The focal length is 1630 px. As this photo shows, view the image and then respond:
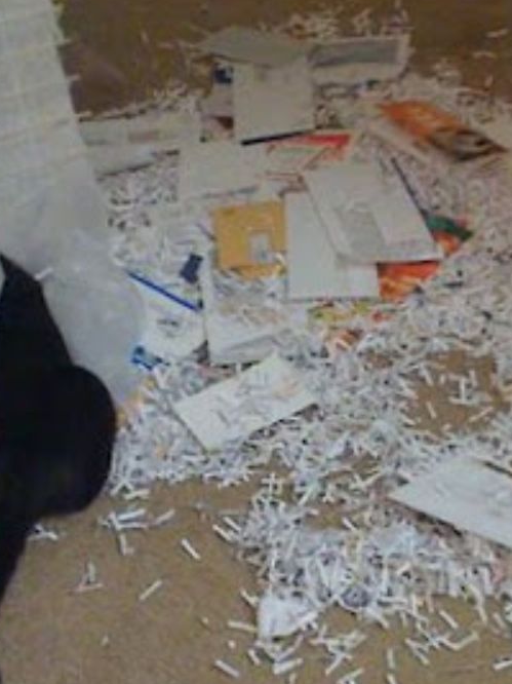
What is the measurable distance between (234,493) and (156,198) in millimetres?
568

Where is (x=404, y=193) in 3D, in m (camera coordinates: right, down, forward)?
(0.19, -0.19, 2.03)

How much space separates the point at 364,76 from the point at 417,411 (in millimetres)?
720

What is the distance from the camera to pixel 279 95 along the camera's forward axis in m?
2.28

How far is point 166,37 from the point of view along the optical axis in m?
2.48

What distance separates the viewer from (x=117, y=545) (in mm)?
1646

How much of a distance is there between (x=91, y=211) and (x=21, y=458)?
47 cm

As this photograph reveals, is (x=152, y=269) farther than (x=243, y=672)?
Yes

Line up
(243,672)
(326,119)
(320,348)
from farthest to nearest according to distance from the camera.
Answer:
(326,119) > (320,348) > (243,672)

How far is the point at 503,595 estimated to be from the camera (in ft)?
4.92

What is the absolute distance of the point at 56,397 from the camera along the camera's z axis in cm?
169

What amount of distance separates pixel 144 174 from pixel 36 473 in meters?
0.65

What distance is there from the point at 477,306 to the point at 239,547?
0.44 meters

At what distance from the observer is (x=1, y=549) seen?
1.60m

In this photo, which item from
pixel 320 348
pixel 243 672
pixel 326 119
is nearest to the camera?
pixel 243 672

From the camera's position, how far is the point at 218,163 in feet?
7.10

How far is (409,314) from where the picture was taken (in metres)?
1.86

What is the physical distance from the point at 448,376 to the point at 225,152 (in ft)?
1.85

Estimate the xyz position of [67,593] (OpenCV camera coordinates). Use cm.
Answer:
(-18, 24, 160)

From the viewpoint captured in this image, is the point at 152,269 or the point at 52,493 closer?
the point at 52,493

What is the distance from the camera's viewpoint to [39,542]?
1661 mm

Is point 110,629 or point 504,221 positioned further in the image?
point 504,221

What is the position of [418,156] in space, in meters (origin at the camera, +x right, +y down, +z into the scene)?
(0.21, -0.24, 2.11)
